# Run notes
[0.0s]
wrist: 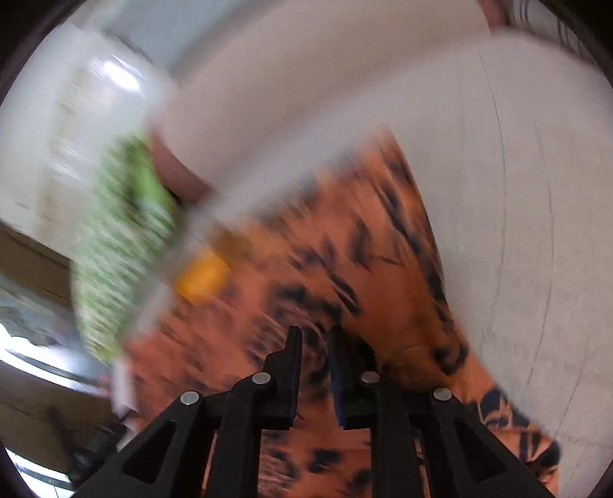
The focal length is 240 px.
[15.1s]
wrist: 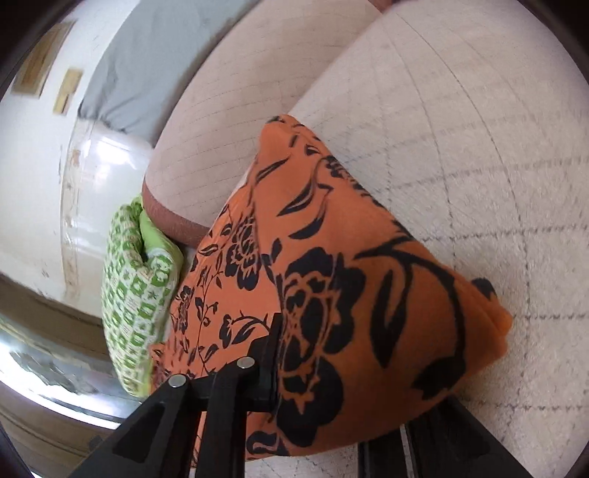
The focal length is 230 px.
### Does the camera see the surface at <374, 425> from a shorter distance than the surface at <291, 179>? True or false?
True

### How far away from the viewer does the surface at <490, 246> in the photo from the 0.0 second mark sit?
About 10.5 cm

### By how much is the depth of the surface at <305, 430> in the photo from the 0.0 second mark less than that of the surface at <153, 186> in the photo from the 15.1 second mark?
30.3 cm

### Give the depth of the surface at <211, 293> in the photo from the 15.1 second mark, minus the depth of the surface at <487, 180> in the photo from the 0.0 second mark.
9.9 cm

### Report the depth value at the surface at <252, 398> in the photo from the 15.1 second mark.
About 6.7 cm

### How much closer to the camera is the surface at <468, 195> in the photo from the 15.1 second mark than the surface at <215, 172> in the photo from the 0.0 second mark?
27.8 cm

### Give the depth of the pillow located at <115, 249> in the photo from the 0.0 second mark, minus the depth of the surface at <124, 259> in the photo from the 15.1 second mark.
-9.0 cm

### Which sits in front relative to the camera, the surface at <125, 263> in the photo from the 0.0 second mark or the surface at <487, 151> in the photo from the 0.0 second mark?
The surface at <487, 151> in the photo from the 0.0 second mark

